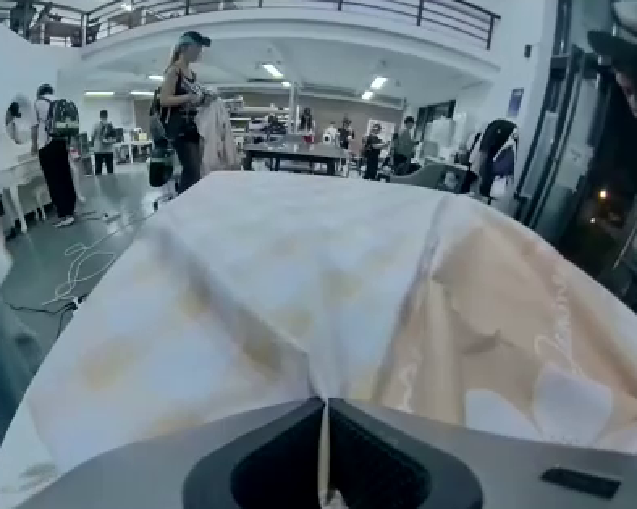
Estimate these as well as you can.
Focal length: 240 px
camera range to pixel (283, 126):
4.09 meters.
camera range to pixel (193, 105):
1.62 meters.
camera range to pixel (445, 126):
4.22 meters.
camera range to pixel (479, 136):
3.10 meters.
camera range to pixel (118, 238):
1.79 meters.
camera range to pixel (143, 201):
2.70 meters.
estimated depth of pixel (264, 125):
4.03 meters.
